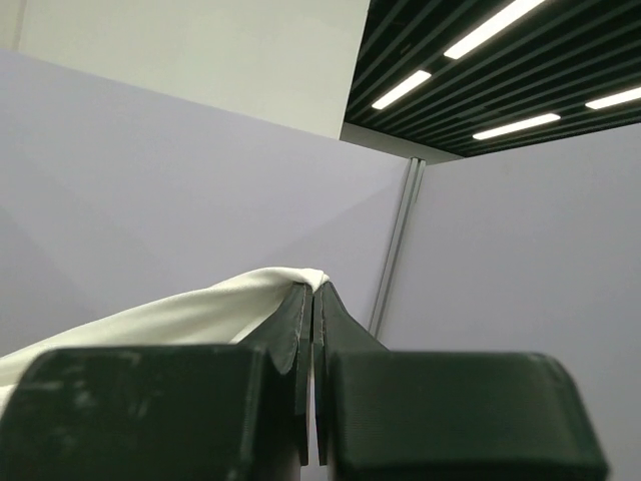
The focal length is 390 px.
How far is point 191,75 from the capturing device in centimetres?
113.0

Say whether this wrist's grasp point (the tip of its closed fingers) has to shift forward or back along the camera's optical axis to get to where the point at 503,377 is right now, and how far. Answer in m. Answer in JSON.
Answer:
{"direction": "back", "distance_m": 0.116}

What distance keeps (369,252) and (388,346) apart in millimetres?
229

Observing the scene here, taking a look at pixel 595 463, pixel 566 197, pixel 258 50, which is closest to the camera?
pixel 595 463

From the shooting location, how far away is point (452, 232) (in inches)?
31.83

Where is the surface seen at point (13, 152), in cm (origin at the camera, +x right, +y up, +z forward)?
(-63.8, 18.1, 80.3)

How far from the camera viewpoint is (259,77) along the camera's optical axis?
46.34 inches

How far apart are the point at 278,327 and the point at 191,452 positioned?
65mm

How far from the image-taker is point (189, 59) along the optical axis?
1.127 m

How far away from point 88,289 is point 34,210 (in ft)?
0.643

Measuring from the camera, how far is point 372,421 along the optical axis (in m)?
0.031

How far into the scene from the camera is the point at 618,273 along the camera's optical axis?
471mm

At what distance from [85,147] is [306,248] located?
0.528 m

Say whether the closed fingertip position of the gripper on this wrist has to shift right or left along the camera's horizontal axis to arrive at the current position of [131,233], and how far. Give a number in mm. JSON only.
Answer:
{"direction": "left", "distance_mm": 415}

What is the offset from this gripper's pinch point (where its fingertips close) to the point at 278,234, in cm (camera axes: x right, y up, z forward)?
(-9.8, 3.0, 77.4)

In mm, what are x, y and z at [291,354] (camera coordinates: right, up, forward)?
(-6, -22, 77)

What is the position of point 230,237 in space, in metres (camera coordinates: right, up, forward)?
(-0.209, 0.005, 0.900)

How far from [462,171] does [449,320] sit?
316 mm

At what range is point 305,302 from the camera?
114 millimetres

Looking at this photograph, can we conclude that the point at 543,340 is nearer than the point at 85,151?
Yes

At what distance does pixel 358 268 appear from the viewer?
0.967 meters

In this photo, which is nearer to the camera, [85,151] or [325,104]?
[85,151]

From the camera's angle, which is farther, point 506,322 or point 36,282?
point 36,282

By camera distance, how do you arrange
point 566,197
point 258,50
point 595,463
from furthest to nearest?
point 258,50 → point 566,197 → point 595,463

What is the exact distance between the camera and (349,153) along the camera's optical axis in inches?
37.42

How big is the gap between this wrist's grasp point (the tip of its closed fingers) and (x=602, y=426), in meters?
0.475

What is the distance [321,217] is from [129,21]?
2.581ft
